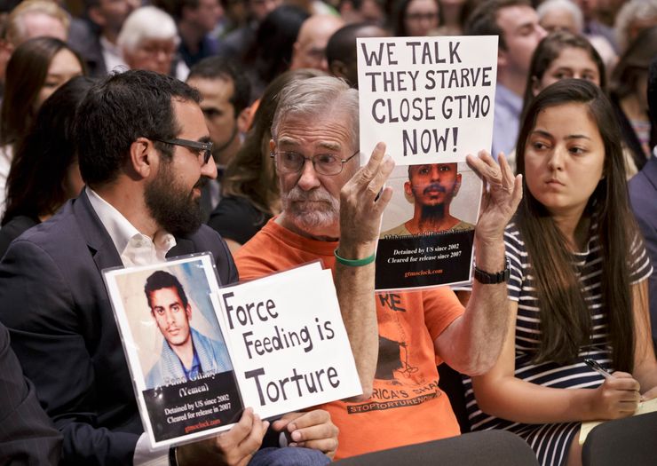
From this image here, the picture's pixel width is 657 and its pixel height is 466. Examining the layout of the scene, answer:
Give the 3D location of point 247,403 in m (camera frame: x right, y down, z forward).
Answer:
(-0.19, 0.41, 4.66)

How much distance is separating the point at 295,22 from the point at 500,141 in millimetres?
3017

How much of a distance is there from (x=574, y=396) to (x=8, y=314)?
6.76ft

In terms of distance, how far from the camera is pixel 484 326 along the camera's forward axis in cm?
585

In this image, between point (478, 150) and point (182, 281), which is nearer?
point (182, 281)

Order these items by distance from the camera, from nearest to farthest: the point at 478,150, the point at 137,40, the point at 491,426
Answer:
1. the point at 478,150
2. the point at 491,426
3. the point at 137,40

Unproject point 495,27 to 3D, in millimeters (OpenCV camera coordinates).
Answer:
(1080, -1329, 12594)

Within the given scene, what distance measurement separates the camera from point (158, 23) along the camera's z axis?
1343 cm

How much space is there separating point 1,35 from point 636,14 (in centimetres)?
515

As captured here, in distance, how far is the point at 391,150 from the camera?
525 centimetres

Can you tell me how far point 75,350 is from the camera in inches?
197

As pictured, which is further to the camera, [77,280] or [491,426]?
[491,426]

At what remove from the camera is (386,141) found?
5.24 metres

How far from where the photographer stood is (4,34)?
40.8 ft

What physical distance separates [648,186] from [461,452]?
3.48 meters

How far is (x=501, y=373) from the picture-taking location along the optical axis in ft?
21.2

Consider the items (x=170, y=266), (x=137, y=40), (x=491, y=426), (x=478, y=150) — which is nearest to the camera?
(x=170, y=266)

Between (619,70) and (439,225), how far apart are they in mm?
6694

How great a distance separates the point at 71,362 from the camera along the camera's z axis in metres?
4.98

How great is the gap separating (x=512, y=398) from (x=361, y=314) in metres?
1.15

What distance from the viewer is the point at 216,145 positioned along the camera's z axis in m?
10.3

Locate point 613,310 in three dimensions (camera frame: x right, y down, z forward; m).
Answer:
(1.00, 0.27, 6.86)
